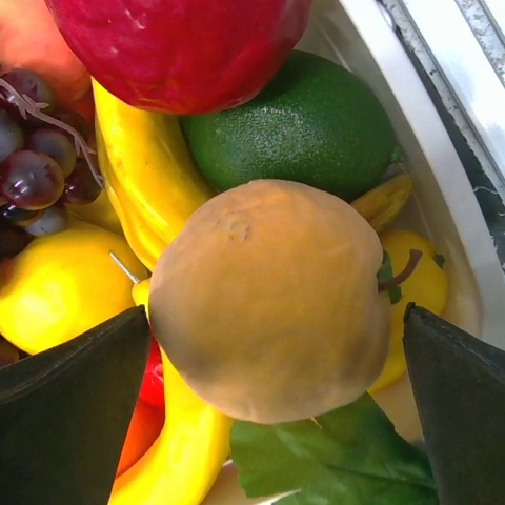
If I tell someone standing where the camera is to look left of the banana to find the lemon, is that correct advice?
a: yes
b: no
a
If you scanned the image starting at its left edge, which would you reach last, the lemon or the banana?
a: the banana
b: the lemon
a
Where would you grab the white tray at [456, 210], its right or left side, to pull it out toward the nearest side edge of the image?
a: right
b: left
a
